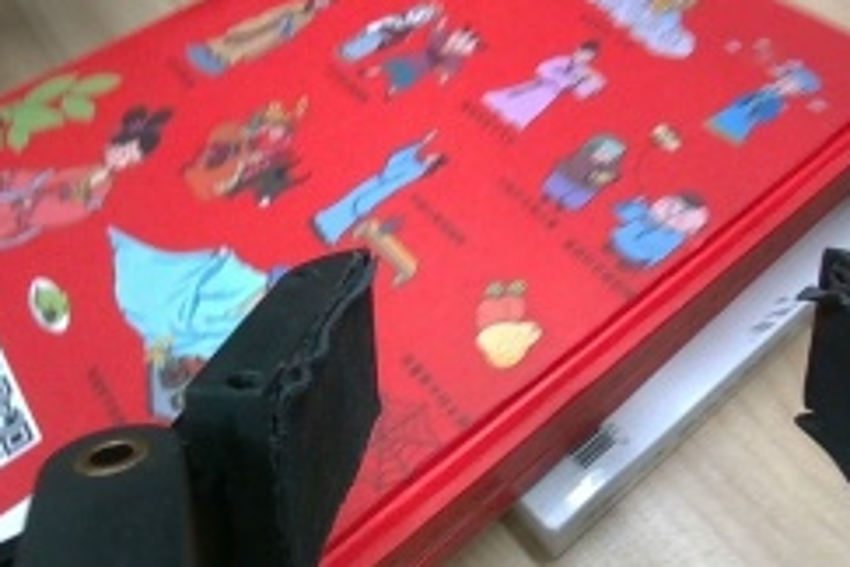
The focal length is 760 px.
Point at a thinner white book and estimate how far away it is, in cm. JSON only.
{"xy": [736, 358], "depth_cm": 16.7}
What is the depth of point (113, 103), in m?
0.20
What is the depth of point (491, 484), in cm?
14.0
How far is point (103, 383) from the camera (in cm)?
15.2
